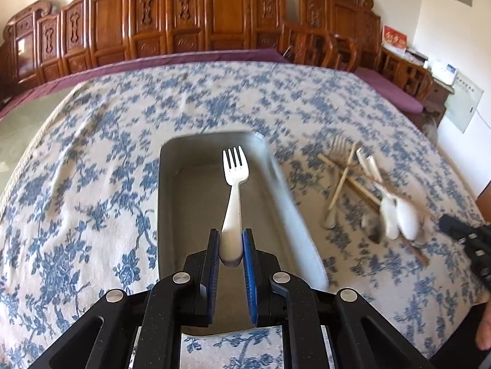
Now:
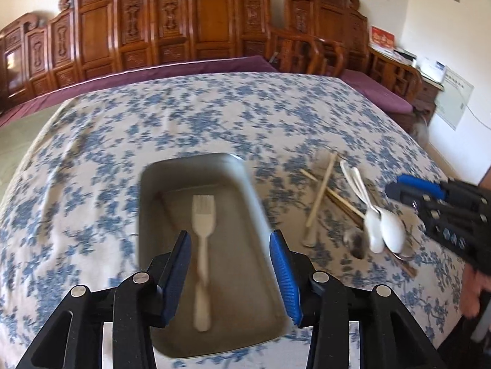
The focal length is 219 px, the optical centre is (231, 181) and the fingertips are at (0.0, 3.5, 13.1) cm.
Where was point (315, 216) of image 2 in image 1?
[335, 199]
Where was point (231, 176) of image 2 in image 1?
[252, 155]
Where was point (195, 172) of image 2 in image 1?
[215, 150]
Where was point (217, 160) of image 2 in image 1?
[238, 139]
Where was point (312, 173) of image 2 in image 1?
[330, 159]
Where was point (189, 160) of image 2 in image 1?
[210, 137]
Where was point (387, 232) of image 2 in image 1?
[402, 219]
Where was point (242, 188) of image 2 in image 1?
[263, 168]
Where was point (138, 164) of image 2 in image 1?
[155, 143]
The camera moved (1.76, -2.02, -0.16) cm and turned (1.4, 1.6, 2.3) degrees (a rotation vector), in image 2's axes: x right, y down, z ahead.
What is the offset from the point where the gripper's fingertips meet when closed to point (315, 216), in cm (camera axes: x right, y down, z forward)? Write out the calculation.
Match in image 1: (335, 199)
Lens distortion: too large to triangulate
Depth ~ 26.6 cm
Right of the camera ~ 10.8 cm
Down from the camera ~ 4.6 cm
From the fingertips = (right, down, depth) - fingertips = (10.8, 4.6, 26.6) - (0.0, 3.5, 13.1) = (10.8, 1.1, 13.5) cm
Is that point where the fingertips would close? no
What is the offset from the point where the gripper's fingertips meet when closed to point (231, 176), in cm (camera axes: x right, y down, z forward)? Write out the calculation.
Match in image 1: (252, 155)
Lens distortion: small
With the camera's turn undone = (252, 155) rotated by (-1.4, -1.6, -2.3) degrees = (245, 160)
Shift in y = 160 - 176 = -16 px
Pixels from centre = 160 - 181 = -21 px
Depth = (focal length * move down - pixels from centre * move ahead) / shift = (219 * (-2.02) - (-21) * (-0.16)) / (-16) = (-442.38 - 3.36) / (-16) = -445.74 / (-16) = 27.9 cm
Right of the camera = (x - centre x) * depth / focal length = (231 - 231) * 27.9 / 219 = 0.0 cm
Down from the camera = (y - centre y) * depth / focal length = (176 - 181) * 27.9 / 219 = -0.6 cm
From the fingertips = (right, down, depth) - fingertips = (0.0, -0.6, 27.9) - (0.0, 3.5, 13.1) = (0.0, -4.1, 14.8) cm
Is that point where the fingertips would close? no
